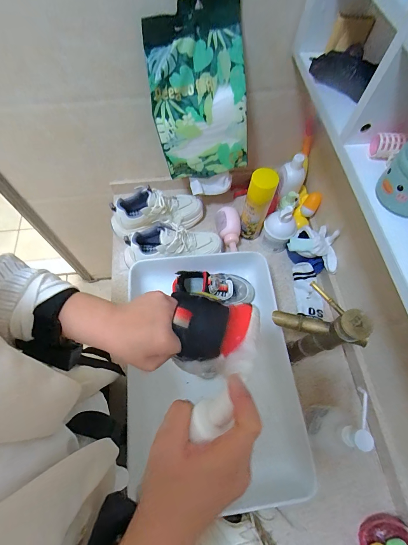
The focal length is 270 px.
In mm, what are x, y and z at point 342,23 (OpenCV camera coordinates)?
(236, -421, 452)

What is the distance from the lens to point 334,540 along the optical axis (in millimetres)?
502

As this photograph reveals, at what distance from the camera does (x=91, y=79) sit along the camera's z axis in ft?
1.857

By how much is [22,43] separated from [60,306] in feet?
1.761

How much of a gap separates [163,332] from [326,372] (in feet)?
1.691

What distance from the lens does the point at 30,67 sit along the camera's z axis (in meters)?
0.533

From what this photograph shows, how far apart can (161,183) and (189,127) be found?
10.17 inches

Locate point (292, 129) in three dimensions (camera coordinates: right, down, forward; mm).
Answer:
(238, -381, 713)

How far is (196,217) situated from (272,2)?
0.467m

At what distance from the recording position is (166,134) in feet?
1.949

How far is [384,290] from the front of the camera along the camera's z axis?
0.625 m

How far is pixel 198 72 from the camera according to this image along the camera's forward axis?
1.709 feet

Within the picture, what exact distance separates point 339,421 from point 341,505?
0.194 m

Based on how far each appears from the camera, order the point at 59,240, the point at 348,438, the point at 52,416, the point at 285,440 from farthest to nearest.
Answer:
the point at 59,240, the point at 285,440, the point at 348,438, the point at 52,416

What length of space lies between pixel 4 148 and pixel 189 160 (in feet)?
1.605

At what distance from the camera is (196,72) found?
20.48 inches

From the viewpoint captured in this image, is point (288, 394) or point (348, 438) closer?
point (348, 438)

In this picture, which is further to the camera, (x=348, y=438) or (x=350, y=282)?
(x=350, y=282)

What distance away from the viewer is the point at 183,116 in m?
0.565

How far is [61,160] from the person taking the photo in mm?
740

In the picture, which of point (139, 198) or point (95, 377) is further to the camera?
point (139, 198)

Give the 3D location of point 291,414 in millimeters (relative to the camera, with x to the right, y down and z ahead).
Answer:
(179, 288, 543)

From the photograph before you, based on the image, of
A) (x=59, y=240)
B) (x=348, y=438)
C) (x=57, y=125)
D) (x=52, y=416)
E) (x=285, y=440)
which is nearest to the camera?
(x=52, y=416)
